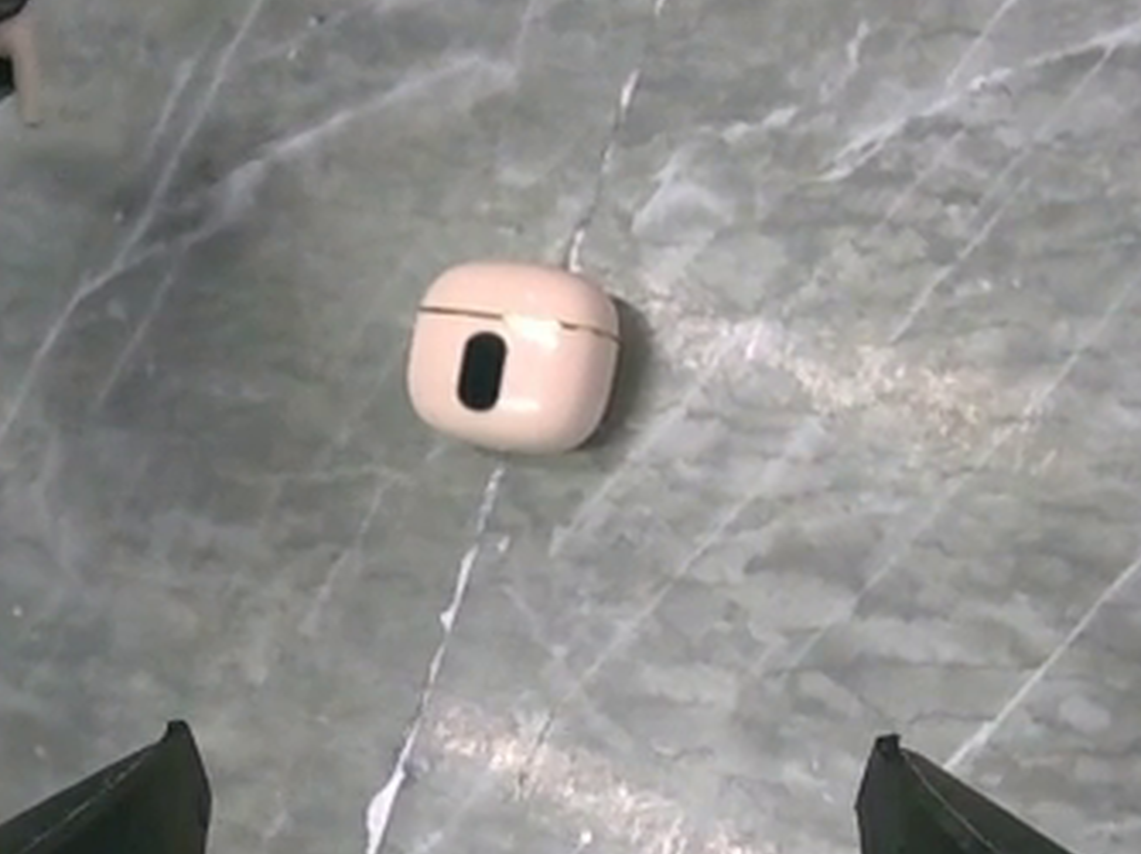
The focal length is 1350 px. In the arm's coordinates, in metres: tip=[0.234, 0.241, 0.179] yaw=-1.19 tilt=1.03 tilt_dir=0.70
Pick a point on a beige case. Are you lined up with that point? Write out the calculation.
Beige case: pixel (514, 353)
Going straight down, the gripper lands at: (910, 738)
Offset right in the picture ≈ -0.084 m
Offset up in the picture ≈ 0.091 m
Picture right, in the arm's axes = (cos(yaw), sin(yaw)) = (cos(-1.19), sin(-1.19)) = (0.372, -0.928)
Picture up, in the arm's axes = (-sin(yaw), cos(yaw)) = (0.928, 0.372)
Move = offset right · picture right + offset up · picture up = -0.084 · (0.372, -0.928) + 0.091 · (0.928, 0.372) = (0.053, 0.112) m
Goal = tip + move = (0.234, 0.241) + (0.053, 0.112) = (0.287, 0.353) m
Distance to move = √(0.053² + 0.112²) = 0.124 m
Lined up (within 0.02 m)? 0.124 ≥ 0.02, so no
